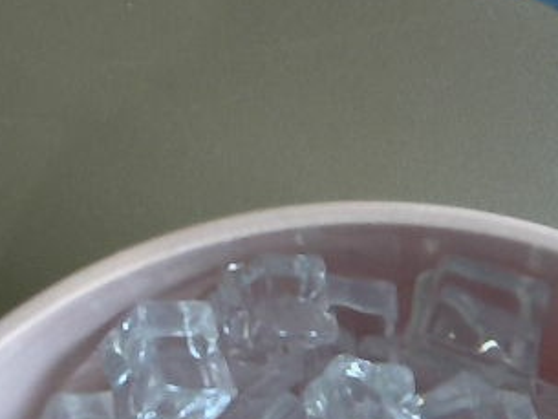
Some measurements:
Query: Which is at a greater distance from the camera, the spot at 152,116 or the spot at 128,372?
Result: Of the spot at 152,116 and the spot at 128,372, the one with the larger depth is the spot at 152,116.
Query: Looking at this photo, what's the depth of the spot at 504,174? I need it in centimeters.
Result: The spot at 504,174 is at a depth of 23.6 centimetres.
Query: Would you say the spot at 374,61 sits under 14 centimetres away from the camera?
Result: No
